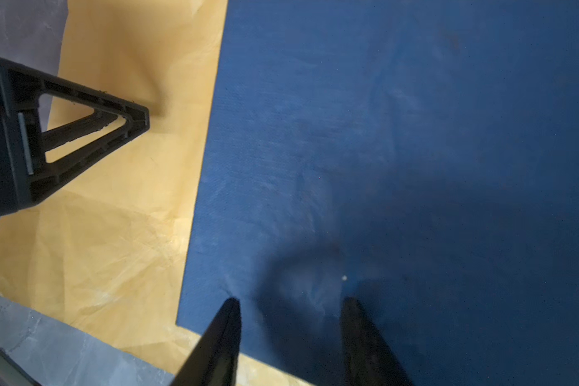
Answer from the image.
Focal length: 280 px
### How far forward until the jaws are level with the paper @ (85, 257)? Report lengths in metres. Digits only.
0.091

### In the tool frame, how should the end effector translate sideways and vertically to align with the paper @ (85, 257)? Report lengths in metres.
left 0.153 and down 0.070

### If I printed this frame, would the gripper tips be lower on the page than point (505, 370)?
no

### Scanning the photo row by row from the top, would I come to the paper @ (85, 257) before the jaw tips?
yes

